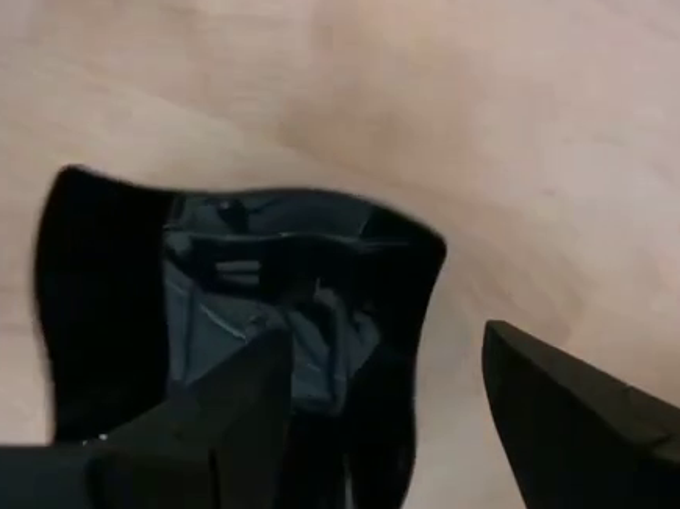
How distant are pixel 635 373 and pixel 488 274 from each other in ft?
0.182

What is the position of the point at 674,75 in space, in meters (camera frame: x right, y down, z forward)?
(0.087, -0.047, 0.131)

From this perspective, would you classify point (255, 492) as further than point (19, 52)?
No

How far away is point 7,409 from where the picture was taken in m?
0.156

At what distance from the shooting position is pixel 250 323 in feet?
0.442

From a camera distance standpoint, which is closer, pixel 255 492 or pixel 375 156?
pixel 255 492

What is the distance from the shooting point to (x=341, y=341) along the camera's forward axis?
135mm

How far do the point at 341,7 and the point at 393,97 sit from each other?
0.026 metres

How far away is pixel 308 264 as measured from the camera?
0.133 metres

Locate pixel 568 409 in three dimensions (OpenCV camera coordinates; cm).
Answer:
(3.2, 2.2, 7.1)

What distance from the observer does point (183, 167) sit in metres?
0.138

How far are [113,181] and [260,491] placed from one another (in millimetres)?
97

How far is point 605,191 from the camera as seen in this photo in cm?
13.8

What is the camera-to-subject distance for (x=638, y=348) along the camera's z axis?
149 mm

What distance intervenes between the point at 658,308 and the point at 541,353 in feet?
0.273

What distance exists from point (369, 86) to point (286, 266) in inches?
2.05

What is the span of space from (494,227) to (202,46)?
92 millimetres

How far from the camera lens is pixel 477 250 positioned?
14.3 cm

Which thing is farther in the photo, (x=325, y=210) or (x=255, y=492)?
(x=325, y=210)

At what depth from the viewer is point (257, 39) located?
0.130 metres

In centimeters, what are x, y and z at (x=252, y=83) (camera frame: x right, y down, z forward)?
(-2.3, -4.5, 13.3)
